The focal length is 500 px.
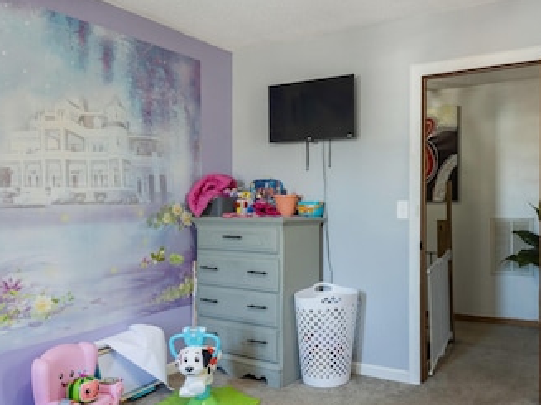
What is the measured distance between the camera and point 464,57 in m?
2.80

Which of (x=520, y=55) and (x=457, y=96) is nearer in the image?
(x=520, y=55)

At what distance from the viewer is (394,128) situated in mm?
3082

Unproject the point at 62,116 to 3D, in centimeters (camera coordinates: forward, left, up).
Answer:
(283, 107, 46)

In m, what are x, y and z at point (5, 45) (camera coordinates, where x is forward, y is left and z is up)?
(2.60, 1.24, 0.76)

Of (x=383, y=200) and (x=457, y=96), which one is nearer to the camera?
(x=383, y=200)

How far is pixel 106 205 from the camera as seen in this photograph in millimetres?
3046

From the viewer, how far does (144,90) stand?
325 cm

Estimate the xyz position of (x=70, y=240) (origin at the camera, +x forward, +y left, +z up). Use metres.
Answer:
(2.87, 1.04, -0.20)

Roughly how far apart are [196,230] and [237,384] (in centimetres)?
106

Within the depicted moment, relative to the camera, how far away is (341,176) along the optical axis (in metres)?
3.33

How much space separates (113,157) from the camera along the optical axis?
3.08 meters

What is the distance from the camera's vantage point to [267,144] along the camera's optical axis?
371 cm

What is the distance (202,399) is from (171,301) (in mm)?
797

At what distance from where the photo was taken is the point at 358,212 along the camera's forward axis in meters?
3.26

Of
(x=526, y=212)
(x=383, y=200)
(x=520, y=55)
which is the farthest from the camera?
(x=526, y=212)

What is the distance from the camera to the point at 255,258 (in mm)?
3195

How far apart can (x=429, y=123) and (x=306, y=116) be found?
0.84 metres

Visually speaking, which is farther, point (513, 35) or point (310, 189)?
point (310, 189)

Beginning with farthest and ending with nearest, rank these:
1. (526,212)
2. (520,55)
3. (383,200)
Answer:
(526,212)
(383,200)
(520,55)

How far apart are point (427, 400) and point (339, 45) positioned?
7.55 feet

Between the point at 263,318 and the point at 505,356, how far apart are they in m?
1.80

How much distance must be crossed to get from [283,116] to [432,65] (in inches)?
43.0
